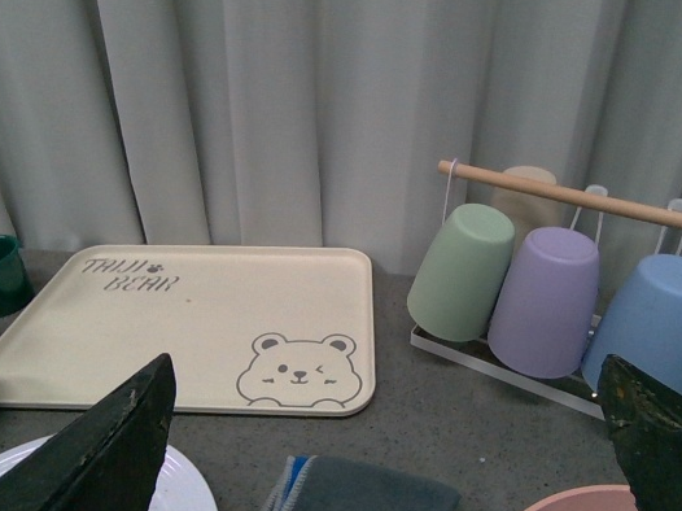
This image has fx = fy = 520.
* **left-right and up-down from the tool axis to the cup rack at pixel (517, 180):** 6.3 in to the right and 4.4 in down
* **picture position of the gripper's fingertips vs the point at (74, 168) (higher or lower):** lower
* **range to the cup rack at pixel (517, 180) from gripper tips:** 16.4 in
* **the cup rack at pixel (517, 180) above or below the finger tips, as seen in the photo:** above
